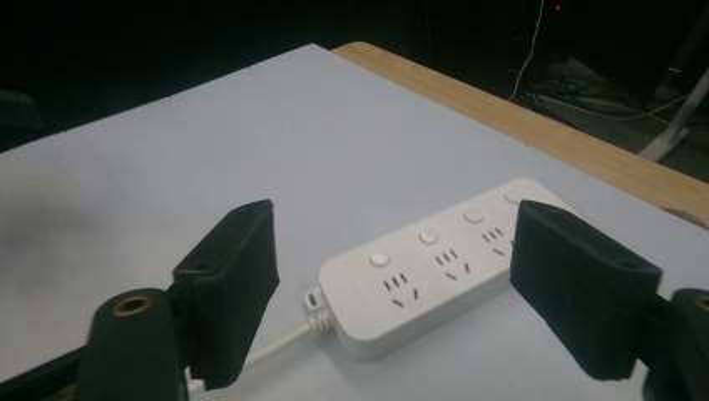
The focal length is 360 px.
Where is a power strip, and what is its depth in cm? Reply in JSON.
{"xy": [415, 278], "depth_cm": 24.7}
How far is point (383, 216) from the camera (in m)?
0.332
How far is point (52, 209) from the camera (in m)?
0.350
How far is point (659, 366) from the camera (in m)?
0.065
